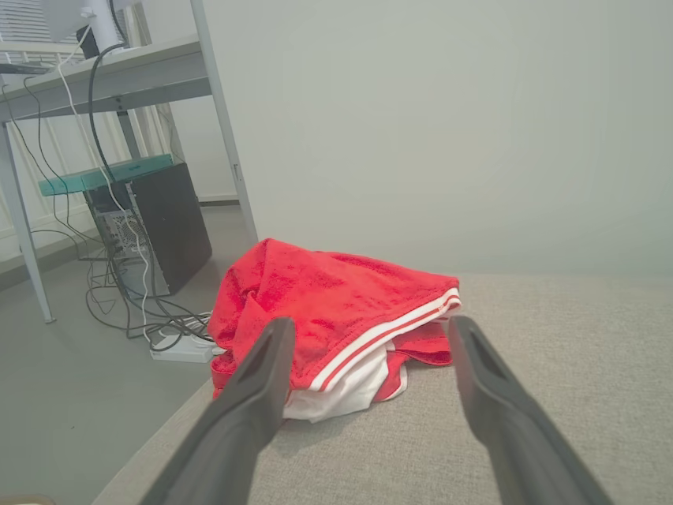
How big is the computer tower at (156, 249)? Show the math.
Real span ≈ 41.3 cm
Endpoints: (134, 177), (171, 293)
Apparent span = √((171 - 134)² + (293 - 177)²) = 122 px
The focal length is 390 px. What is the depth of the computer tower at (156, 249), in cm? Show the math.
Distance from the camera = focal length × real span / apparent span = 390 × 41.3 / 122 = 132.0 cm
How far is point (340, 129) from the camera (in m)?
0.713
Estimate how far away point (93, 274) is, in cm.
172.8
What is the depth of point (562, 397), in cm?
27.2
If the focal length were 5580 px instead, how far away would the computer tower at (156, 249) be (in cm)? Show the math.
Distance from the camera = focal length × real span / apparent span = 5580 × 41.3 / 122 = 1889.0 cm
